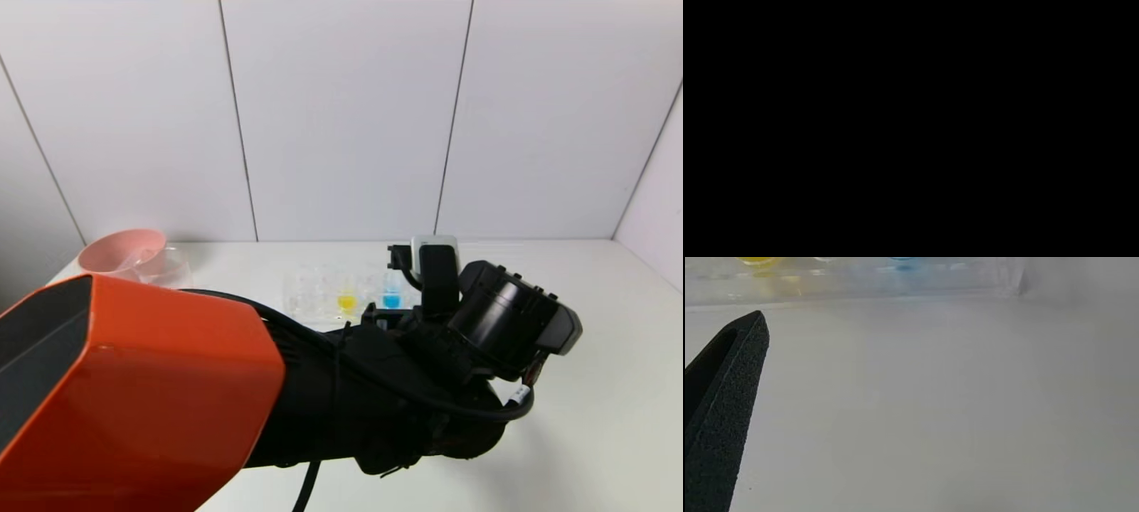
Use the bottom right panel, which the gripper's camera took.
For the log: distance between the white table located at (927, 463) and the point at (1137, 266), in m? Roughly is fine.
I get 0.18 metres.
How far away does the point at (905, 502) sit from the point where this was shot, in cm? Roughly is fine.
About 24 centimetres.
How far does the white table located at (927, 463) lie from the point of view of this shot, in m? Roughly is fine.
The white table located at (927, 463) sits about 0.24 metres away.
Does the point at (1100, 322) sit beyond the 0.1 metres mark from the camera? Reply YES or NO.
YES
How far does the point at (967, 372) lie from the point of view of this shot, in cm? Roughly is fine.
Its depth is about 26 centimetres.
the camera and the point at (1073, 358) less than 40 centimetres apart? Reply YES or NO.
YES
